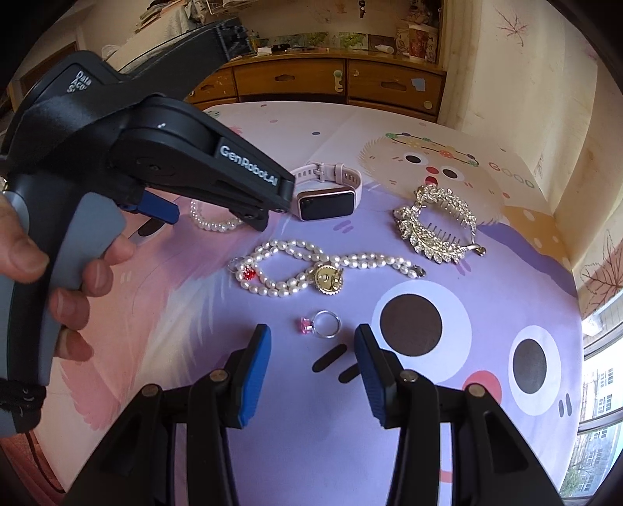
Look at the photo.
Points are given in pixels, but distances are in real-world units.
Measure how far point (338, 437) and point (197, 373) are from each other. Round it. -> approx. 9 centimeters
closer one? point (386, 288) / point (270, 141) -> point (386, 288)
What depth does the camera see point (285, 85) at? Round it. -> approx. 74 centimeters
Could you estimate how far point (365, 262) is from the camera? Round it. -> approx. 15 centimeters
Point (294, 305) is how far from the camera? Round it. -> approx. 14 centimeters
